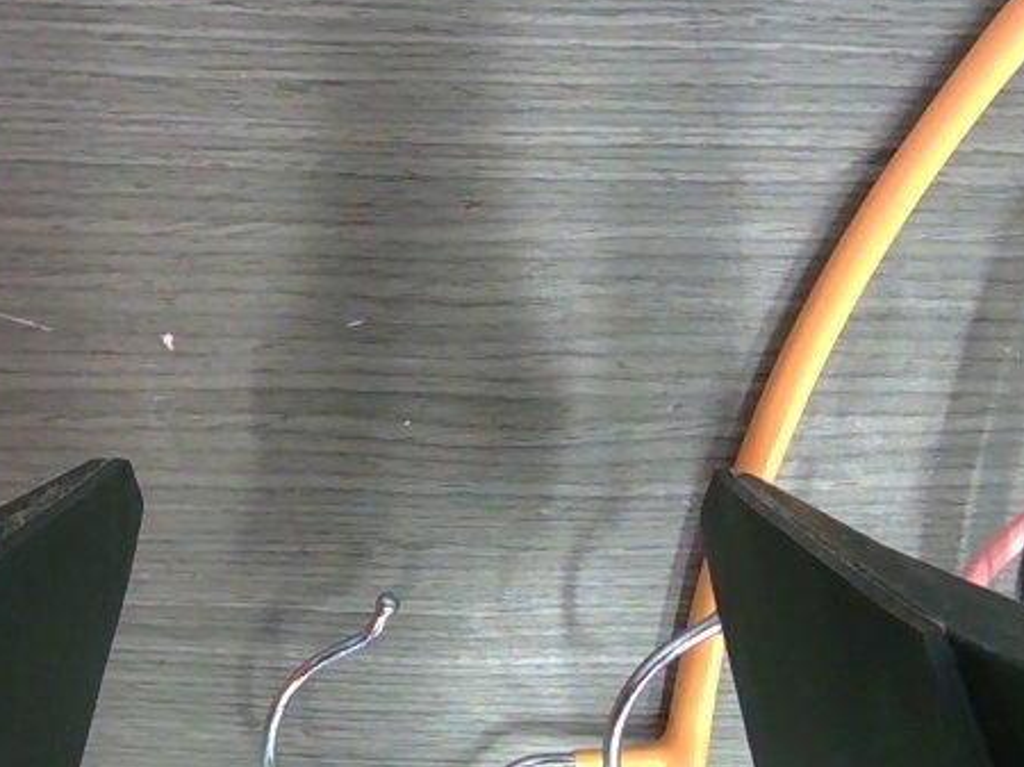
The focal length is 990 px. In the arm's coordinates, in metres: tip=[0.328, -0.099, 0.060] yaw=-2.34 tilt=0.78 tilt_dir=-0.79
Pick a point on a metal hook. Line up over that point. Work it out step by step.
Metal hook: at (554, 761)
Where the gripper would land: (412, 444)
Error right in the image ≈ 0.028 m
Error up in the image ≈ -0.063 m
Image right, in the arm's axes = (cos(yaw), sin(yaw)) = (cos(-2.34), sin(-2.34)) = (-0.696, -0.718)
Image up, in the arm's axes = (-sin(yaw), cos(yaw)) = (0.718, -0.696)
Move = error right × image right + error up × image up = 0.028 × (-0.696, -0.718) + (-0.063) × (0.718, -0.696) = (-0.065, 0.024) m
New position = tip + move = (0.328, -0.099) + (-0.065, 0.024) = (0.263, -0.075) m
Length of the move = √((-0.065)² + 0.024²) = 0.069 m
Lined up before moving (within 0.02 m)? 0.069 ≥ 0.02, so no
